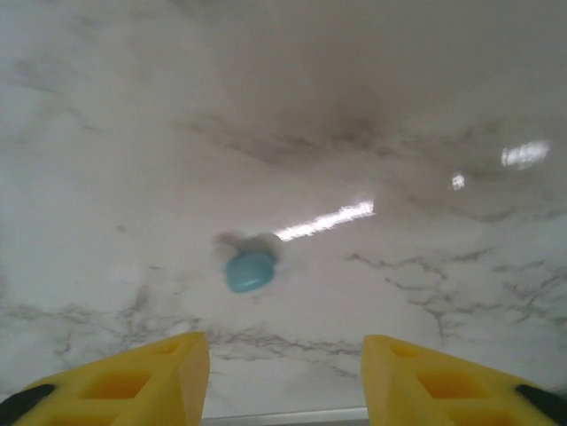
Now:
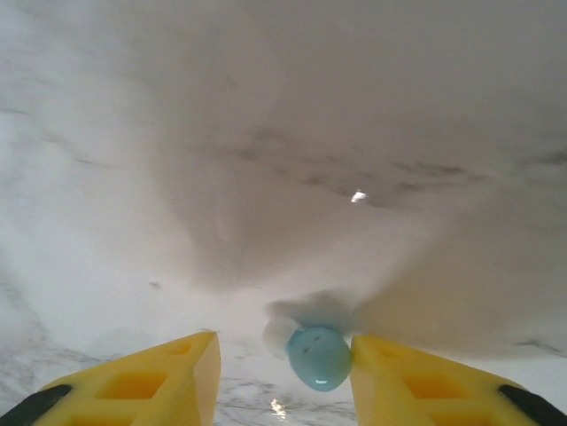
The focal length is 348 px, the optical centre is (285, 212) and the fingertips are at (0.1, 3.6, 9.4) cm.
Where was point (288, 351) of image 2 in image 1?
[227, 268]
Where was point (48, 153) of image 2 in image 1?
[62, 120]
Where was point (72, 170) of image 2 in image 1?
[78, 135]
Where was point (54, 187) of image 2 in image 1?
[60, 147]
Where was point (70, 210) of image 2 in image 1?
[68, 166]
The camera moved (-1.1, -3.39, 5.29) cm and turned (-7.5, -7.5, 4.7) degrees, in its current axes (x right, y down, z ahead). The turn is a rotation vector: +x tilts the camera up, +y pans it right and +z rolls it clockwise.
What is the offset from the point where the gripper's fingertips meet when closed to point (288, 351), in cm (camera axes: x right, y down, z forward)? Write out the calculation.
Match in image 1: (227, 268)
Lens distortion: small
Corrected for the turn = (227, 268) rotated by (7.5, 7.5, -4.7) degrees = (276, 224)
Disparity in y = 224 − 351 = -127 px
Pixels from centre = 224 − 212 = 12 px
Depth = (focal length × move down − pixels from centre × move ahead) ÷ disparity = (348 × (-3.39) − 12 × 5.29) ÷ (-127) = (-1179.72 − 63.48) ÷ (-127) = -1243.2 ÷ (-127) = 9.8 cm
Right of the camera = (x − centre x) × depth ÷ focal length = (288 − 285) × 9.8 ÷ 348 = 0.1 cm
Down from the camera = (y − centre y) × depth ÷ focal length = (351 − 212) × 9.8 ÷ 348 = 3.9 cm
Offset = (right, down, depth) − fingertips = (0.1, 3.9, 9.8) − (0.1, 3.6, 9.4) = (0.0, 0.3, 0.4) cm
Would closing now pinch that exact spot? yes
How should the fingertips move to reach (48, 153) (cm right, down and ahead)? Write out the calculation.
Match in image 1: (62, 120)
Lens distortion: small
Corrected for the turn = (62, 120) rotated by (7.5, 7.5, -4.7) degrees = (106, 95)
Disparity in x = 106 − 48 = 58 px
Pixels from centre = 106 − 285 = -179 px
Depth = (focal length × move right − pixels from centre × move ahead) ÷ disparity = (348 × (-1.1) − (-179) × 5.29) ÷ 58 = (-382.8 − (-946.91)) ÷ 58 = 564.11 ÷ 58 = 9.7 cm
Right of the camera = (x − centre x) × depth ÷ focal length = (48 − 285) × 9.7 ÷ 348 = -6.6 cm
Down from the camera = (y − centre y) × depth ÷ focal length = (153 − 212) × 9.7 ÷ 348 = -1.6 cm
Offset = (right, down, depth) − fingertips = (-6.6, -1.6, 9.7) − (0.1, 3.6, 9.4) = (-6.7, -5.2, 0.3) cm
Would closing now pinch that exact spot? no
